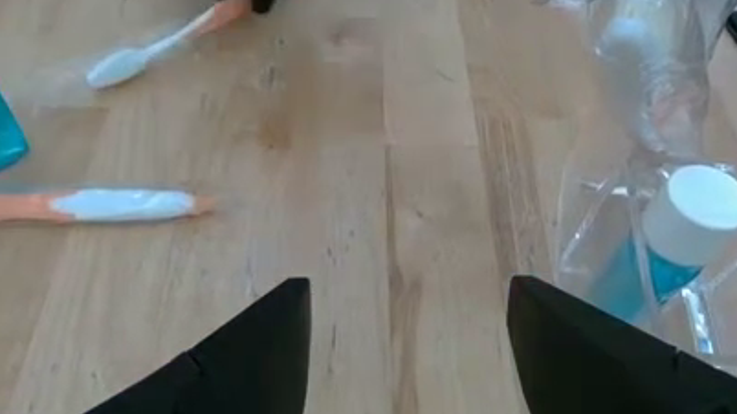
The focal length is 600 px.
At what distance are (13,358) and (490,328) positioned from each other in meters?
0.19

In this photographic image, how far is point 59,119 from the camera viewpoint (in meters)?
0.29

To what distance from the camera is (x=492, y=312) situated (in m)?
0.25

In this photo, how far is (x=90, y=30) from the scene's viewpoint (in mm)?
331

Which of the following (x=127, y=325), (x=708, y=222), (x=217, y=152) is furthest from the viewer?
(x=217, y=152)

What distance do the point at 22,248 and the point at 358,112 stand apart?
0.17 metres

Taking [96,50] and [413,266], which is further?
[96,50]

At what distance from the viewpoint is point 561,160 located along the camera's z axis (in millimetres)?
299

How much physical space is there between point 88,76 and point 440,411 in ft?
0.80

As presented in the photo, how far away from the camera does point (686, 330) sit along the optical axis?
0.25m

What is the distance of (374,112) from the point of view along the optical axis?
0.31m

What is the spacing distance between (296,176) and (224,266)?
5.6 centimetres

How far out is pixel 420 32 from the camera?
34.9 centimetres

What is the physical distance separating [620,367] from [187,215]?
0.22m

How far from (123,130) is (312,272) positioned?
0.12 metres

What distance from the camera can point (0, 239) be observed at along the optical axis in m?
0.25

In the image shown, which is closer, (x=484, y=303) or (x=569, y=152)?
(x=484, y=303)

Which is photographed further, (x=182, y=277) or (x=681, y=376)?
(x=182, y=277)

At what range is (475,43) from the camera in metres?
0.35

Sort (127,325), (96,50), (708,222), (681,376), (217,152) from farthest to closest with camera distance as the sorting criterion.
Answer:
(96,50) → (217,152) → (127,325) → (708,222) → (681,376)

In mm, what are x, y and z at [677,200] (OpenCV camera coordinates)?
(86, -2, 168)

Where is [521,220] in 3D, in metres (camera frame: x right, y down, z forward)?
(0.070, 0.006, 0.276)

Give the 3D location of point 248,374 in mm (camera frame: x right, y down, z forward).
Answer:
(-14, 19, 68)
